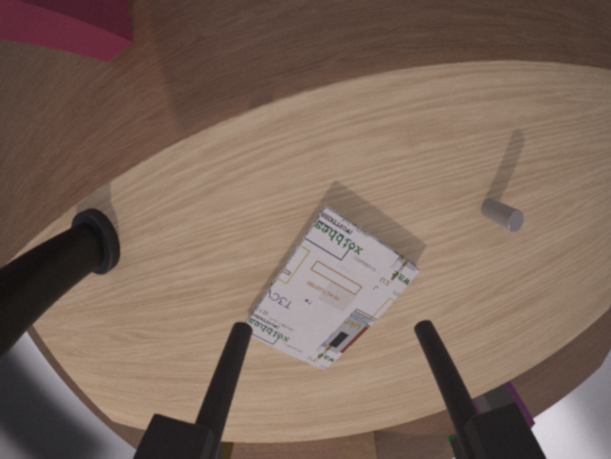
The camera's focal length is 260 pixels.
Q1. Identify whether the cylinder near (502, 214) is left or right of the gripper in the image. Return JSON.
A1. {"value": "right"}

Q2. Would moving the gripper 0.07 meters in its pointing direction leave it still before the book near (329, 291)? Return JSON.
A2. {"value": true}

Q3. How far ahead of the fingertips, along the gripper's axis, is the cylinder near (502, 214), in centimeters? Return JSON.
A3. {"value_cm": 11.0}

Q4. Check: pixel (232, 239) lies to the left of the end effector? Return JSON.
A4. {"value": true}

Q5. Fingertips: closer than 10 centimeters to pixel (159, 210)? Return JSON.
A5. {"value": false}

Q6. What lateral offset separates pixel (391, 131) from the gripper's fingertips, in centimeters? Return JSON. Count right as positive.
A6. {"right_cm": 6.2}

